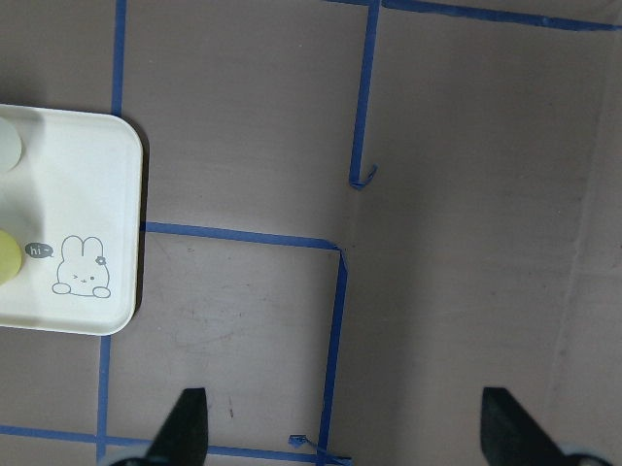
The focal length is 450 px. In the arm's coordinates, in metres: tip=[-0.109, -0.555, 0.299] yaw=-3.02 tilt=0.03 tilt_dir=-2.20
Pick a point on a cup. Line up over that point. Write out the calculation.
Cup: at (10, 248)
Where the gripper would land: (321, 263)
Error right in the image ≈ -0.306 m
Error up in the image ≈ 0.024 m
Image right, in the arm's axes = (cos(yaw), sin(yaw)) = (cos(-3.02), sin(-3.02)) = (-0.993, -0.121)
Image up, in the arm's axes = (-sin(yaw), cos(yaw)) = (0.121, -0.993)
Move = error right · image right + error up · image up = -0.306 · (-0.993, -0.121) + 0.024 · (0.121, -0.993) = (0.307, 0.013) m
Target = tip + move = (-0.109, -0.555) + (0.307, 0.013) = (0.198, -0.542) m
Length of the move = √(0.307² + 0.013²) = 0.307 m
Lined up already (within 0.02 m)? 0.307 ≥ 0.02, so no
